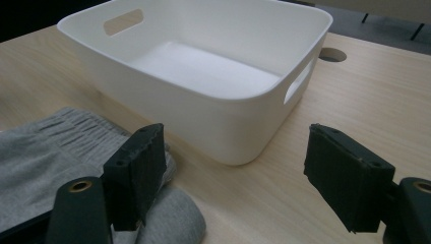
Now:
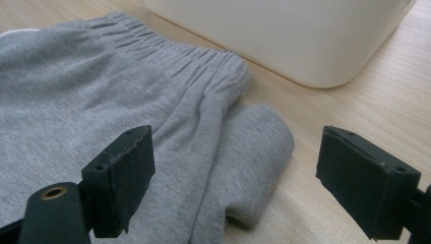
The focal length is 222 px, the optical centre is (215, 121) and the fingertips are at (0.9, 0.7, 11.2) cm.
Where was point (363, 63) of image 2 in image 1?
[269, 137]
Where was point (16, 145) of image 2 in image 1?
out of view
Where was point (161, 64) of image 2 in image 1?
[98, 161]
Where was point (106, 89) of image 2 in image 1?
[49, 187]
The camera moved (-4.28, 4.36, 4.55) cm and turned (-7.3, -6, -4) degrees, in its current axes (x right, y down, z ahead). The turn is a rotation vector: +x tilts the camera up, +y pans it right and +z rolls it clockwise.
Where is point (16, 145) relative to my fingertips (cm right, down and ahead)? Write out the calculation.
Match in image 1: out of view, so can't triangulate
Depth ≈ 14.5 cm
Right of the camera = (x − centre x) × depth ÷ focal length = (16 − 215) × 14.5 ÷ 222 = -13.0 cm
Down from the camera = (y − centre y) × depth ÷ focal length = (145 − 121) × 14.5 ÷ 222 = 1.6 cm
Offset = (right, down, depth) − fingertips = (-13.0, 1.6, 14.5) − (0.9, 0.7, 11.2) = (-13.9, 0.9, 3.3) cm
Is that point where the fingertips would close? no
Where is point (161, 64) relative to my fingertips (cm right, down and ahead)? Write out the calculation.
Match in image 1: (98, 161)
Lens distortion: small
Corrected for the turn = (98, 161) rotated by (7.3, 6, 4) degrees = (126, 124)
Disparity in y = 124 − 64 = 60 px
Pixels from centre = 124 − 121 = 3 px
Depth = (focal length × move down − pixels from centre × move ahead) ÷ disparity = (222 × 4.36 − 3 × 4.55) ÷ 60 = (967.92 − 13.65) ÷ 60 = 954.27 ÷ 60 = 15.9 cm
Right of the camera = (x − centre x) × depth ÷ focal length = (161 − 215) × 15.9 ÷ 222 = -3.9 cm
Down from the camera = (y − centre y) × depth ÷ focal length = (64 − 121) × 15.9 ÷ 222 = -4.1 cm
Offset = (right, down, depth) − fingertips = (-3.9, -4.1, 15.9) − (0.9, 0.7, 11.2) = (-4.8, -4.8, 4.7) cm
Is that point where the fingertips would close? no
